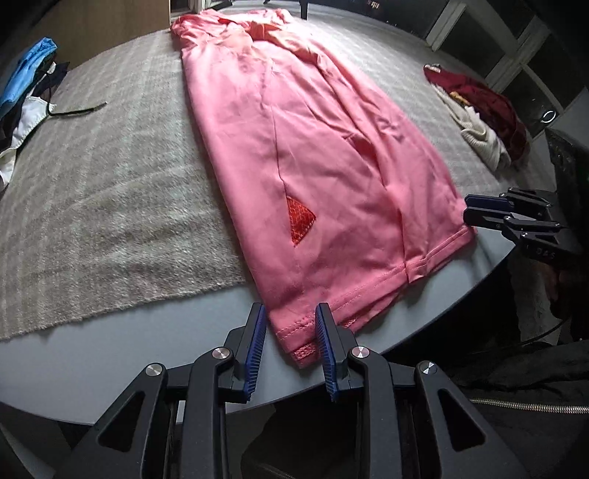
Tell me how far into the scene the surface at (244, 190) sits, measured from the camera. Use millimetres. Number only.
131
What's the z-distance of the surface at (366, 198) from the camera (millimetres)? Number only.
150
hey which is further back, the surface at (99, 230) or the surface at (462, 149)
surface at (462, 149)
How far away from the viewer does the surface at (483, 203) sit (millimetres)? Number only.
154
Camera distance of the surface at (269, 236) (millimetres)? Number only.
127
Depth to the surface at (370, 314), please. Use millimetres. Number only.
129
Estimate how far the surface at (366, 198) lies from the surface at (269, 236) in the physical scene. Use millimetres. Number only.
75
